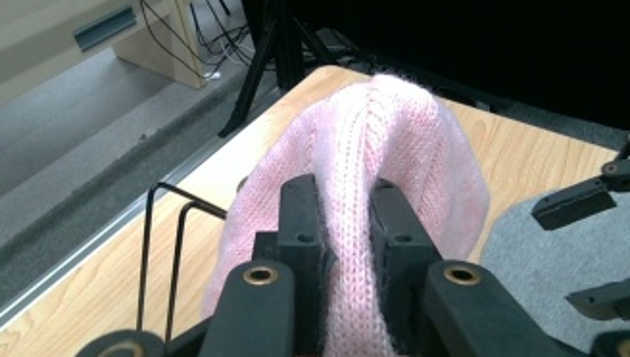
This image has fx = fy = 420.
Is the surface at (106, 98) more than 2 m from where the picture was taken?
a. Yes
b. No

b.

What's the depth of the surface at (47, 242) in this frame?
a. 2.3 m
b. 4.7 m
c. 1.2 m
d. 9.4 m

c.

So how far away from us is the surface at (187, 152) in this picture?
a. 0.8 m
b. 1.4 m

b.

